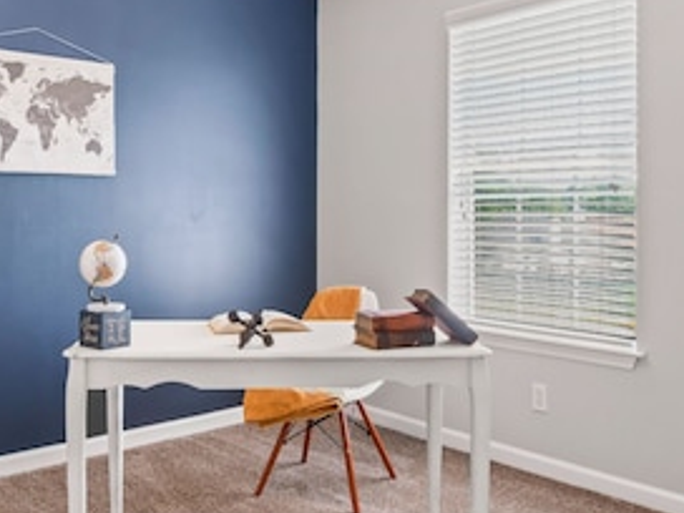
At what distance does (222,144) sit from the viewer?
4042mm

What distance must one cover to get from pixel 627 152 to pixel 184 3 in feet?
7.50

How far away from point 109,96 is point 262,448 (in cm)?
189

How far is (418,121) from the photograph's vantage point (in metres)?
3.93

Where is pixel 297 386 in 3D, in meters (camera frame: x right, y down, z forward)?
(-0.13, 0.36, 2.14)

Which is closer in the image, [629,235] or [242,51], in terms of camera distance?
[629,235]

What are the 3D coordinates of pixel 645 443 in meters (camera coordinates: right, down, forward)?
(1.19, 0.74, 3.15)

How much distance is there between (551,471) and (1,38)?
309 centimetres

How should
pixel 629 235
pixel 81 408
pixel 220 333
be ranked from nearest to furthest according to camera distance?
pixel 81 408 < pixel 220 333 < pixel 629 235

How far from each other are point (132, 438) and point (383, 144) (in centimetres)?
203

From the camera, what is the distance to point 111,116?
3532 millimetres

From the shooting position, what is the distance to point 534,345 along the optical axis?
349cm

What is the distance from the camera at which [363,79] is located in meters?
4.20

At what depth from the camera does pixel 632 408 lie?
10.4 ft

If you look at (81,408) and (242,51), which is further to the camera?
(242,51)

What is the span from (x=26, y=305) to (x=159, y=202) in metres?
0.86

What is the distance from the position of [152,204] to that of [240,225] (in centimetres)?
57

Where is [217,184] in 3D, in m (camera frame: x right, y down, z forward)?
(-0.69, -0.40, 4.04)

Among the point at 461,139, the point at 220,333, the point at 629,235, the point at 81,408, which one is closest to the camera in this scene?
the point at 81,408

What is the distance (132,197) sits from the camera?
3660 millimetres

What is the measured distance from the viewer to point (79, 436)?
81.2 inches

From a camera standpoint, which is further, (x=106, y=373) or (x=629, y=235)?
(x=629, y=235)

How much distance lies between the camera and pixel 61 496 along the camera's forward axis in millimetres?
3028
